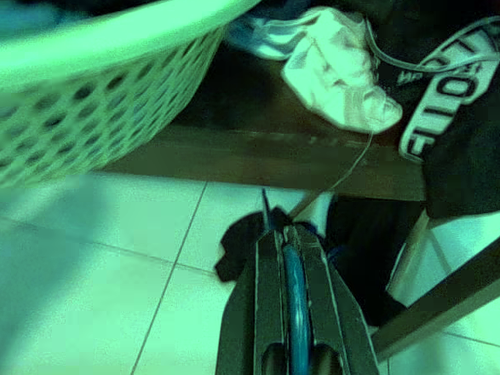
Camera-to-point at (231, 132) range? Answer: ~222 millimeters
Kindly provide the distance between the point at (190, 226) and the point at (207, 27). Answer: ~923 millimeters
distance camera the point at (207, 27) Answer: ~125 millimeters
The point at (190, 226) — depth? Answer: ~1019 millimeters
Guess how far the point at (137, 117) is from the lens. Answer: ~161 millimeters
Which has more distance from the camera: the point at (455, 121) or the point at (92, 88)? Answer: The point at (455, 121)
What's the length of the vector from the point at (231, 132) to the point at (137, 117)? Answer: ~73 millimeters
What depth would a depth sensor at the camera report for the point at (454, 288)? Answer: ~483 millimeters
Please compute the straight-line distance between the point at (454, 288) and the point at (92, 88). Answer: ~529 millimeters
